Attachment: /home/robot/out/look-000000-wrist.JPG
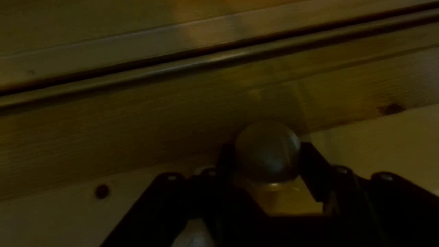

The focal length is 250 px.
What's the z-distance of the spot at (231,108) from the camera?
21.1 cm
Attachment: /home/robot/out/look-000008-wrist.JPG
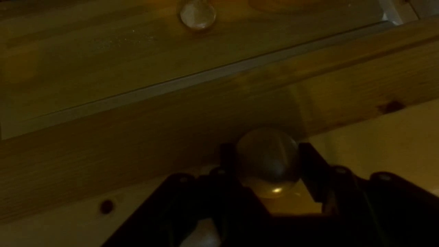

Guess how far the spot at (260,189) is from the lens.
14.4 cm
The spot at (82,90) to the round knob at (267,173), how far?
18.1 cm
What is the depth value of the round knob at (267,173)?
14.2 cm
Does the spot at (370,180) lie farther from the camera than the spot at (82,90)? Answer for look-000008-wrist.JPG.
no
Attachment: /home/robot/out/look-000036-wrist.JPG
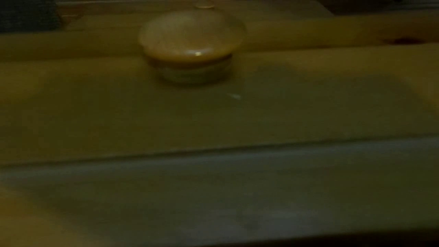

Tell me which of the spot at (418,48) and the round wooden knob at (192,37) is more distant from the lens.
the spot at (418,48)
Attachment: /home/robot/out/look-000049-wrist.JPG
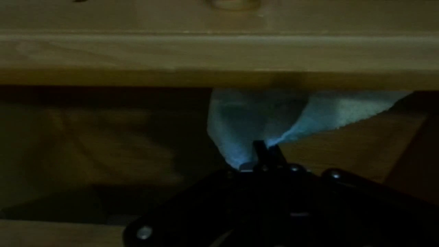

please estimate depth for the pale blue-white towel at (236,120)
16.9 cm
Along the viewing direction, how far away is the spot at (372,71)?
12.1 cm
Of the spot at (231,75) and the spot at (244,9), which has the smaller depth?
the spot at (231,75)
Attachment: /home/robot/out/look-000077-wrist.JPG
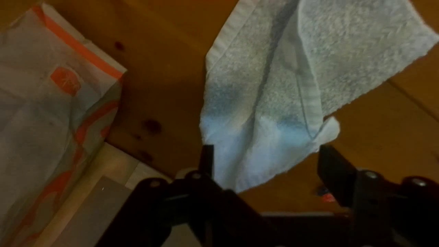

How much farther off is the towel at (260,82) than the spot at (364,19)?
5.8 cm
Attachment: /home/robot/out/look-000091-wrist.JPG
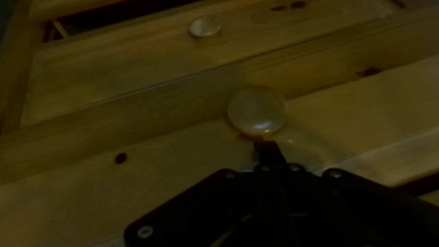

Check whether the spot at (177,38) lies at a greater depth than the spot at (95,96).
yes
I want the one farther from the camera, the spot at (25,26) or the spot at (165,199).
the spot at (25,26)
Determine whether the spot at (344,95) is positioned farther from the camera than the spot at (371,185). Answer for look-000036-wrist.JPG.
yes
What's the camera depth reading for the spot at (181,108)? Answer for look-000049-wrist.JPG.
31.2 cm
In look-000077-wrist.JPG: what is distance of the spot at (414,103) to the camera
20.9 cm
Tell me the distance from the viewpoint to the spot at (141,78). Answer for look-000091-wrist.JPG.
33.3 cm
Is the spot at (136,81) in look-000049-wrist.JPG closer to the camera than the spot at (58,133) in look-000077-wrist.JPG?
yes
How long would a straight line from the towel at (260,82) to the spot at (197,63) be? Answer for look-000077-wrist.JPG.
6.3 cm
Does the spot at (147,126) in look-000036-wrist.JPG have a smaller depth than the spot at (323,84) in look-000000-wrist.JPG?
yes
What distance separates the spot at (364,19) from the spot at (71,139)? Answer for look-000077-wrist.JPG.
24.0 cm
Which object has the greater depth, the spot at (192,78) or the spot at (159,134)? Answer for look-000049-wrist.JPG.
the spot at (159,134)
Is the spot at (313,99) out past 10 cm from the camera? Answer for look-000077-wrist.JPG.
yes
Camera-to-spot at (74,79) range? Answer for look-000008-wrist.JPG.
22.6 cm
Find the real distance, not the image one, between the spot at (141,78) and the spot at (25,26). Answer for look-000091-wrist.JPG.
25.2 cm
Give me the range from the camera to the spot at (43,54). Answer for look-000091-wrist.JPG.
38.2 cm
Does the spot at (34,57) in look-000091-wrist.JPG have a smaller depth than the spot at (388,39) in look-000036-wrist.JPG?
no
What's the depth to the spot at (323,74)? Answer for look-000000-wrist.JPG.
20.8 cm
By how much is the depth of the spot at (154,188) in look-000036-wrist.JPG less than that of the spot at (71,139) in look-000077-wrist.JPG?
13.6 cm
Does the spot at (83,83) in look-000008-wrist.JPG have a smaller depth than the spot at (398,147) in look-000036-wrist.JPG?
no
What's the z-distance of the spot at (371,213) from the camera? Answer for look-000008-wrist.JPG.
8.8 cm
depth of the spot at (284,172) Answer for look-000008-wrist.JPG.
14.1 cm
